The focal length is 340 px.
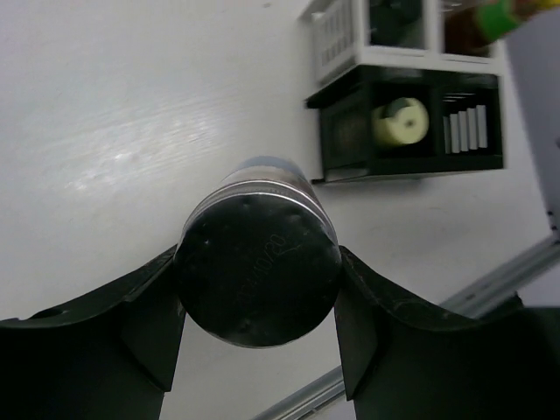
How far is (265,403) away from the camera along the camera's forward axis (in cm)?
44.0

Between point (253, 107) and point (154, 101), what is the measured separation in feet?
0.39

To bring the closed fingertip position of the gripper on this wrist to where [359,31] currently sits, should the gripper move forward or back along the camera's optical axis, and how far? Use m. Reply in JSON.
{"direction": "forward", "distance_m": 0.180}

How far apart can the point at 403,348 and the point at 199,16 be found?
44.2 centimetres

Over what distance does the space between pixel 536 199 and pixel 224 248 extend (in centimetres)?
69.1

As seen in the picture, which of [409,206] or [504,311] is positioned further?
[504,311]

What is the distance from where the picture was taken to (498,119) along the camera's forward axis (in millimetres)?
391

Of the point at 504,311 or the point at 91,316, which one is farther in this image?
the point at 504,311

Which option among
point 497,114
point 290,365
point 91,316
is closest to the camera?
point 91,316

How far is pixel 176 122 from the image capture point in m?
0.40

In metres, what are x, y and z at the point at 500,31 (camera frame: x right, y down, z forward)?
(0.227, -0.181, 0.339)

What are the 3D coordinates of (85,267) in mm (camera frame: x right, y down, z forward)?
(-203, 58, 369)

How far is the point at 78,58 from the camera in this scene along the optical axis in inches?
14.31

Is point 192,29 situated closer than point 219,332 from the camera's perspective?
No

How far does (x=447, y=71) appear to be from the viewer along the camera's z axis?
0.36 m

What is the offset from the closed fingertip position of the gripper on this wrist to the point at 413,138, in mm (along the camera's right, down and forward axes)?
(148, -93, 198)

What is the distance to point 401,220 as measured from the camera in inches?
19.90

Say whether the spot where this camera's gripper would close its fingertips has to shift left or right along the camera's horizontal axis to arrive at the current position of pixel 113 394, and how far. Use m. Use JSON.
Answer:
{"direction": "left", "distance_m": 0.031}

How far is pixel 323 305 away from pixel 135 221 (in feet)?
1.04

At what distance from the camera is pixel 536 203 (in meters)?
0.60

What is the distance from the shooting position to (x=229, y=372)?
1.389ft

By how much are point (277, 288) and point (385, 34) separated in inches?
12.54

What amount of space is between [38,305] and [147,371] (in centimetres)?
33.7

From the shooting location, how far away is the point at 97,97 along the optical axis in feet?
1.21

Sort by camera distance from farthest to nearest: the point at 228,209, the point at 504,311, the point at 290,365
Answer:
the point at 504,311, the point at 290,365, the point at 228,209

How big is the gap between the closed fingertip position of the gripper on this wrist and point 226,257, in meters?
0.04

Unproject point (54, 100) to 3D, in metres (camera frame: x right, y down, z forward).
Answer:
(-0.230, -0.119, 0.357)
